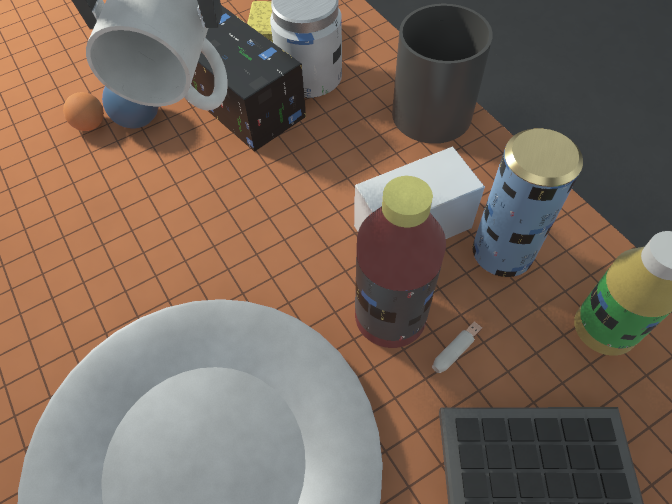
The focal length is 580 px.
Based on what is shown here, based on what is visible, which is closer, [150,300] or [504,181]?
[504,181]

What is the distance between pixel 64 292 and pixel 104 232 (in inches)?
2.69

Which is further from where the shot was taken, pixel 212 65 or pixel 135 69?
pixel 212 65

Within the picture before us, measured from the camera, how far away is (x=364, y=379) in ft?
1.531

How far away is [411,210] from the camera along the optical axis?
34.9 cm

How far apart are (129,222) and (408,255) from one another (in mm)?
304

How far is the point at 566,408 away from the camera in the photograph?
43.9 centimetres

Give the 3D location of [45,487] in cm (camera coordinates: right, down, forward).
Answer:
(-21.0, 17.0, 41.3)

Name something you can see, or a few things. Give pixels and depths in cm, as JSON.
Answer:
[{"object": "bottle", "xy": [636, 293], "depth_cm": 40.5}, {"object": "ball", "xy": [83, 111], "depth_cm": 58.6}, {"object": "jar", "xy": [311, 40], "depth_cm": 56.6}]

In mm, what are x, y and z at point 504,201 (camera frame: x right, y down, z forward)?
(124, -37, 436)

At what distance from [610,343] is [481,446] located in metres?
0.133

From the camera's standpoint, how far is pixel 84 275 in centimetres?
52.1

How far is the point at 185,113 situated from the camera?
628 mm

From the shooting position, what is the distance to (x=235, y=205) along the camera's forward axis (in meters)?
0.560

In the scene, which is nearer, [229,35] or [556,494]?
[556,494]

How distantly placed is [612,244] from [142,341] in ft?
1.366

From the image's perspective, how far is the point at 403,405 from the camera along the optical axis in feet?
1.494

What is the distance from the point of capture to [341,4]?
28.39 inches
